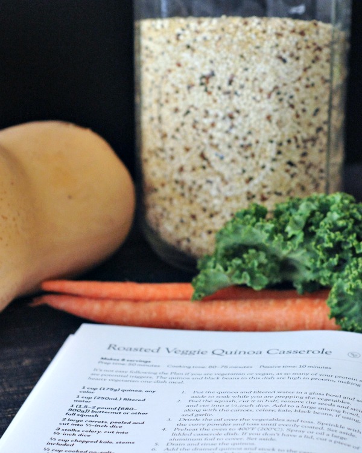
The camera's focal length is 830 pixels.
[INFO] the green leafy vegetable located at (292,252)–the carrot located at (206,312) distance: 6.7 cm
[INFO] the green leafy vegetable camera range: 50.3 cm
